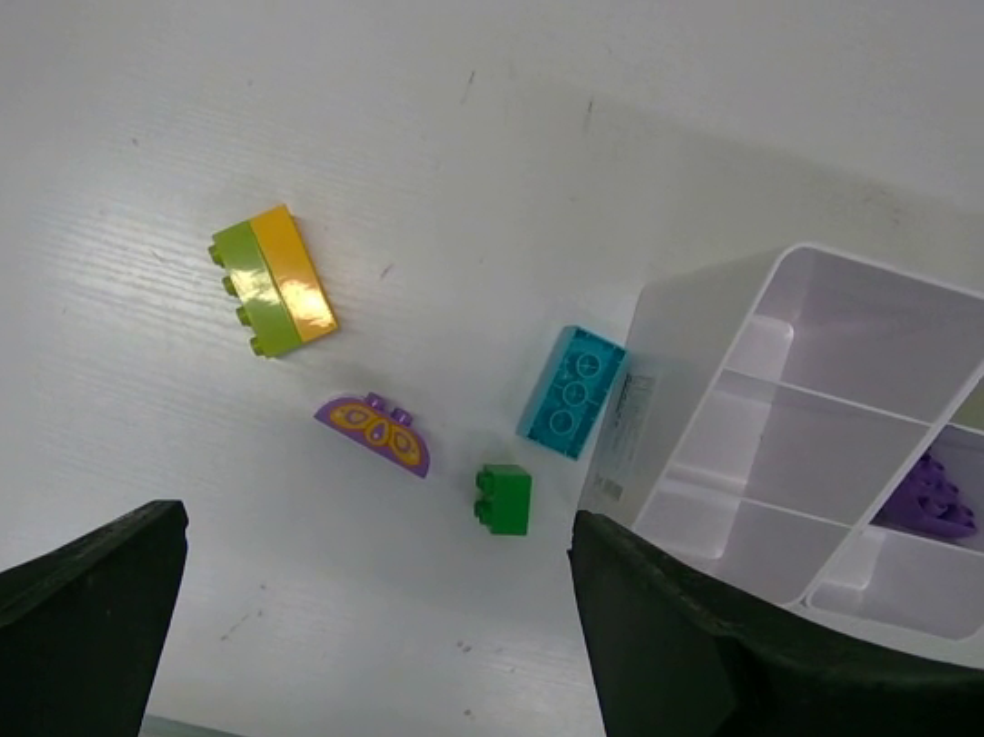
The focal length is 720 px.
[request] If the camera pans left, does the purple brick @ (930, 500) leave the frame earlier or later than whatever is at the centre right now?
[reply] earlier
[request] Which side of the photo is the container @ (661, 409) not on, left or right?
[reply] left
